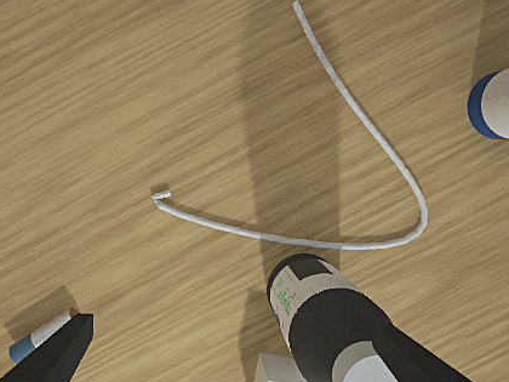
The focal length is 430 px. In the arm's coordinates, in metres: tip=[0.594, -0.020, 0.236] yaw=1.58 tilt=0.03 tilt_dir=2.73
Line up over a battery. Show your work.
Battery: at (38, 336)
Going straight down, the gripper lands at: (215, 228)
Offset right in the picture ~ -0.118 m
Offset up in the picture ~ -0.076 m
Picture right, in the arm's axes = (cos(yaw), sin(yaw)) = (cos(1.58), sin(1.58)) = (-0.009, 1.000)
Picture up, in the arm's axes = (-sin(yaw), cos(yaw)) = (-1.000, -0.009)
Move = offset right * picture right + offset up * picture up = -0.118 * (-0.009, 1.000) + (-0.076) * (-1.000, -0.009) = (0.077, -0.117) m
Target = tip + move = (0.594, -0.020) + (0.077, -0.117) = (0.671, -0.137) m
Distance to move = sqrt(0.077**2 + (-0.117)**2) = 0.140 m
Lined up to begin with (within 0.02 m)? 0.140 >= 0.02, so no
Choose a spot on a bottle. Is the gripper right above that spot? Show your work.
Bottle: at (335, 337)
Going straight down, the gripper lands at: (215, 228)
Offset right in the picture ~ 0.053 m
Offset up in the picture ~ -0.029 m
Picture right, in the arm's axes = (cos(yaw), sin(yaw)) = (cos(1.58), sin(1.58)) = (-0.009, 1.000)
Picture up, in the arm's axes = (-sin(yaw), cos(yaw)) = (-1.000, -0.009)
Move = offset right * picture right + offset up * picture up = 0.053 * (-0.009, 1.000) + (-0.029) * (-1.000, -0.009) = (0.029, 0.053) m
Target = tip + move = (0.594, -0.020) + (0.029, 0.053) = (0.623, 0.033) m
Distance to move = sqrt(0.029**2 + 0.053**2) = 0.060 m
Lined up (within 0.02 m)? 0.060 >= 0.02, so no
